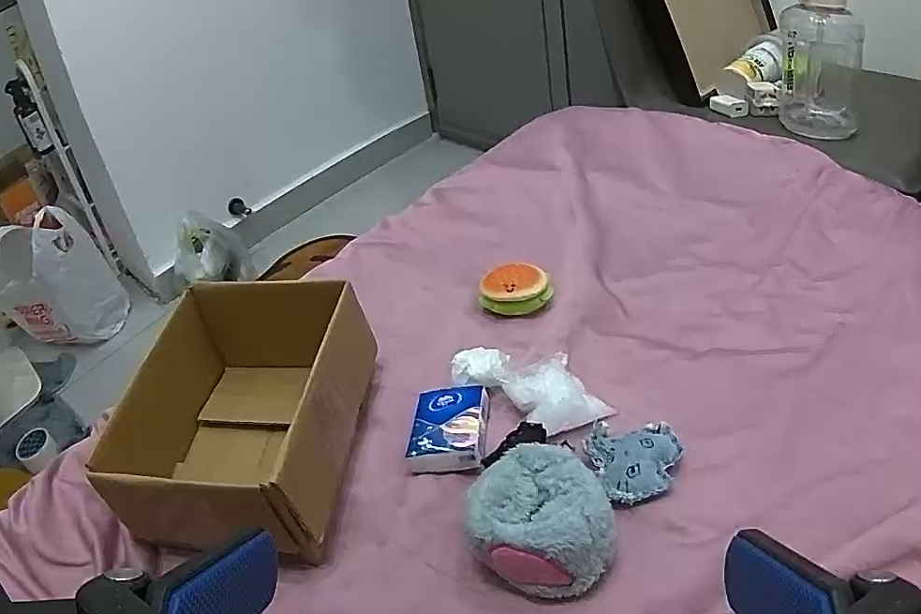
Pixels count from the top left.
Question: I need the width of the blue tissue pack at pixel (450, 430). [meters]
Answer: 0.054m.

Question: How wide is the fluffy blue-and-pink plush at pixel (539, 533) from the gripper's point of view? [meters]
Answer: 0.096m.

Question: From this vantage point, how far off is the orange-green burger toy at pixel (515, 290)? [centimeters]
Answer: 59.1cm.

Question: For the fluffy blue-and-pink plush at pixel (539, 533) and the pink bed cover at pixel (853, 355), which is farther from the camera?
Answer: The pink bed cover.

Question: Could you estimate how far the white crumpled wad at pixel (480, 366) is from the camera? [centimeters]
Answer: 52.4cm.

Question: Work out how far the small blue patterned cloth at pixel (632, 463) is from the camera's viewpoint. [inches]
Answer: 17.5in.

